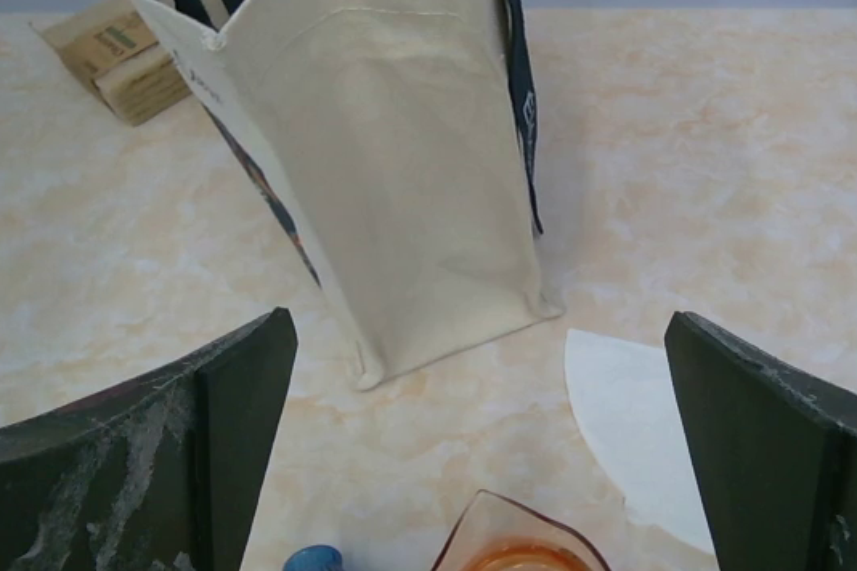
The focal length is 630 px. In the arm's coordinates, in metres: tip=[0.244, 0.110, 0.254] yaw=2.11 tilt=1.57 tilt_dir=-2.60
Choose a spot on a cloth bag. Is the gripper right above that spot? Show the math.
Cloth bag: at (361, 72)
Where the gripper would land: (525, 568)
Gap right in the image ≈ -0.062 m
Gap up in the image ≈ 0.167 m
Image right, in the arm's axes = (cos(yaw), sin(yaw)) = (cos(2.11), sin(2.11)) = (-0.513, 0.858)
Image up, in the arm's axes = (-sin(yaw), cos(yaw)) = (-0.858, -0.513)
Move = gap right × image right + gap up × image up = -0.062 × (-0.513, 0.858) + 0.167 × (-0.858, -0.513) = (-0.111, -0.139) m
Target = tip + move = (0.244, 0.110) + (-0.111, -0.139) = (0.133, -0.029) m
Length of the move = √((-0.111)² + (-0.139)²) = 0.178 m
Lined up (within 0.02 m)? 0.178 ≥ 0.02, so no
